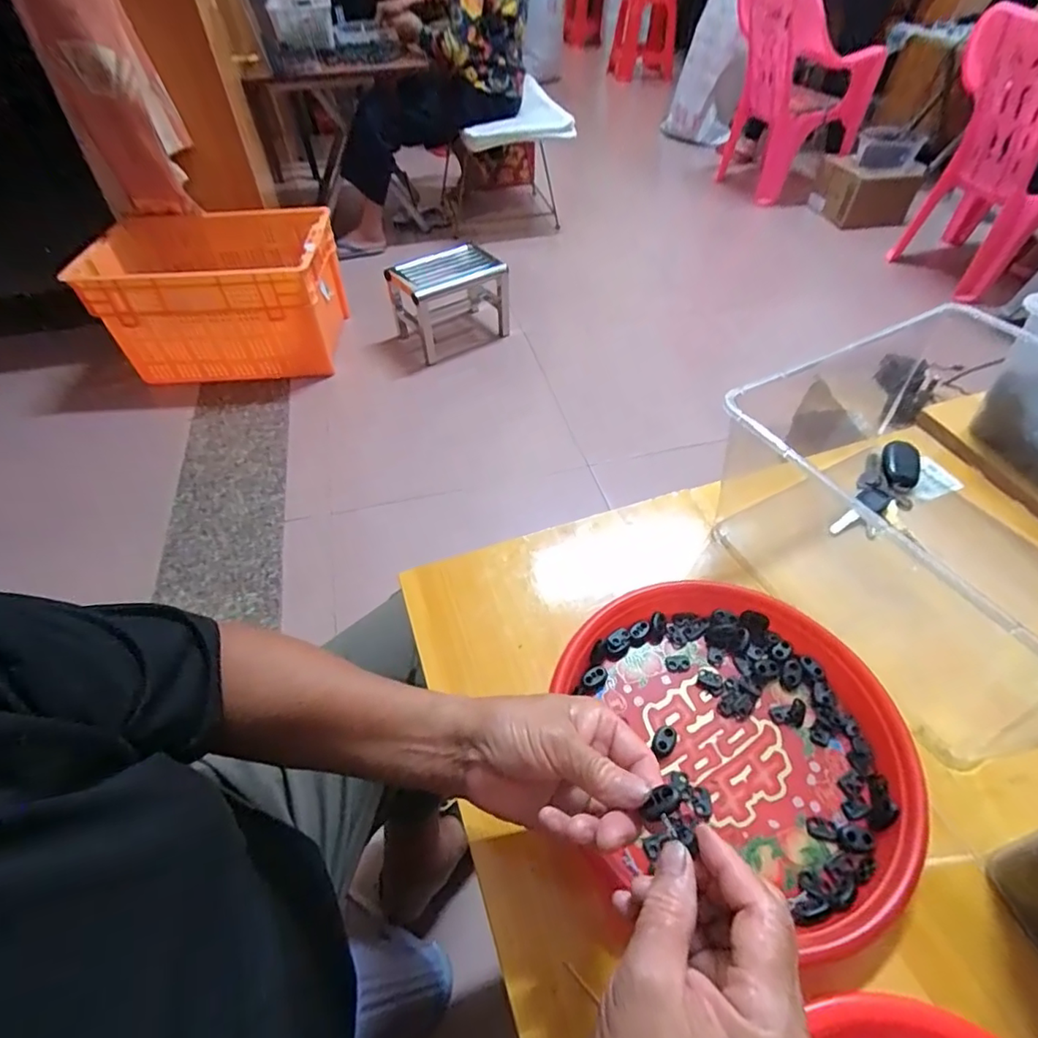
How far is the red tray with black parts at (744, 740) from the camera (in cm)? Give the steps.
Edges: (604, 605), (896, 922)
Actual size ≈ 29.3 cm
Apparent size = √((896 - 604)² + (922 - 605)²) = 431 px
Focal length ≈ 540 px
Distance from the camera = focal length · actual size / apparent size = 540 · 29.3 / 431 = 36.7 cm
